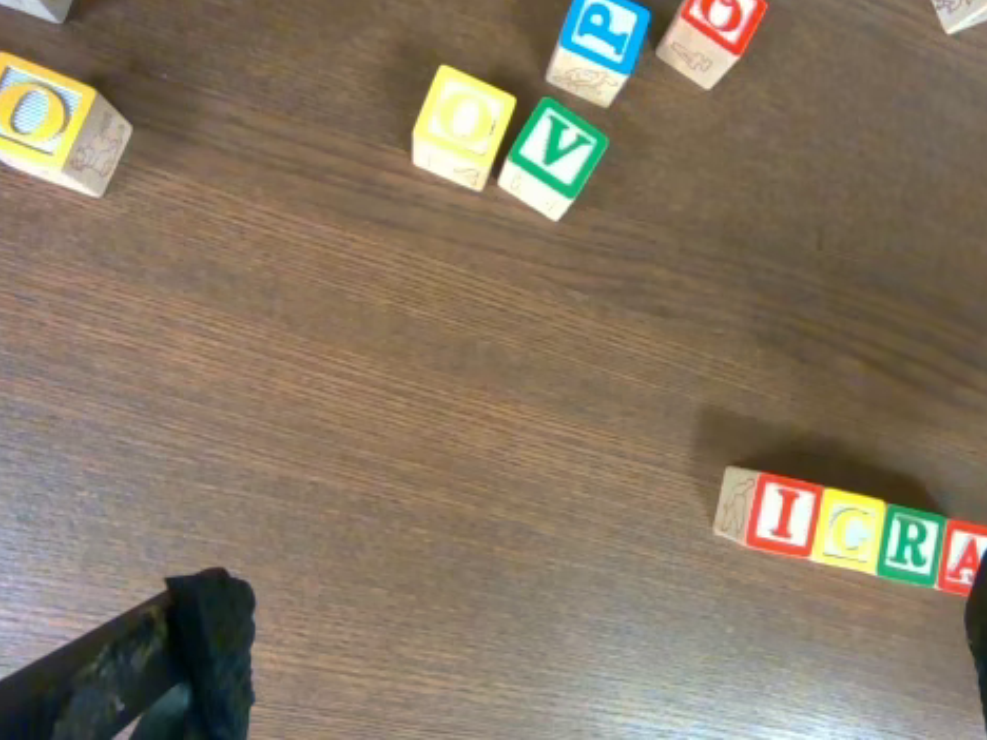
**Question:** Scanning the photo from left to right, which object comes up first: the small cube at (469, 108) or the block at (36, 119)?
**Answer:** the block

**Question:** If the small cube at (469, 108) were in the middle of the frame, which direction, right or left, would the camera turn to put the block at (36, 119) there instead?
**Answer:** left

